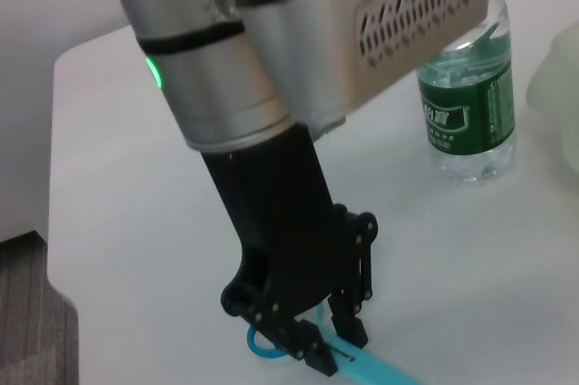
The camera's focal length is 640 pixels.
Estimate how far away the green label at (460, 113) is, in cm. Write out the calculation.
Physical size ≈ 5.5 cm
Endpoints: (426, 120), (513, 104)
Size in the image = √((513 - 426)² + (120 - 104)²) = 88 px
Distance from the camera = focal length × physical size / size in the image = 640 × 5.5 / 88 = 40.0 cm
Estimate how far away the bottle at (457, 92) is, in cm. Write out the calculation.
Physical size ≈ 5.6 cm
Endpoints: (421, 94), (512, 89)
Size in the image = √((512 - 421)² + (94 - 89)²) = 91 px
Distance from the camera = focal length × physical size / size in the image = 640 × 5.6 / 91 = 39.4 cm
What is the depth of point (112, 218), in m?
0.521
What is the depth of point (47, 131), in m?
0.838
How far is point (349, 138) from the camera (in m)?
0.518
